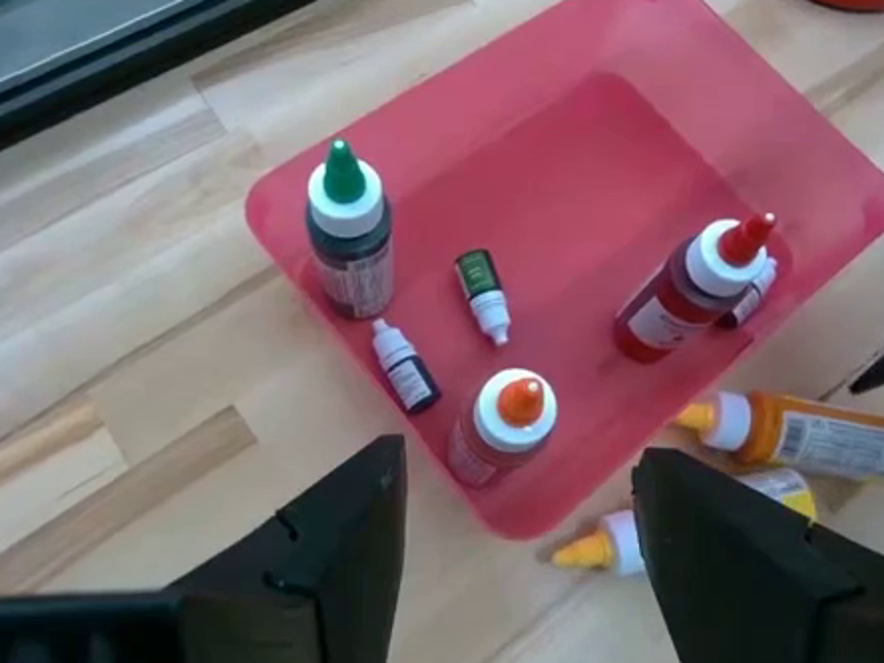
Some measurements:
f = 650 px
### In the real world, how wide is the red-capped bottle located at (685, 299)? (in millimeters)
~32 millimeters

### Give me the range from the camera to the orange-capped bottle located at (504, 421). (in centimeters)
~22.0 centimeters

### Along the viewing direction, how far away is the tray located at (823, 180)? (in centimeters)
~32.9 centimeters

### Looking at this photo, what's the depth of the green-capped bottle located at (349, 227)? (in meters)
~0.238 meters

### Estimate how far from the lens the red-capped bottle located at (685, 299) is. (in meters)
~0.259 meters

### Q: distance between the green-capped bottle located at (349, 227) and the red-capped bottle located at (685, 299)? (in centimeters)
~13.5 centimeters

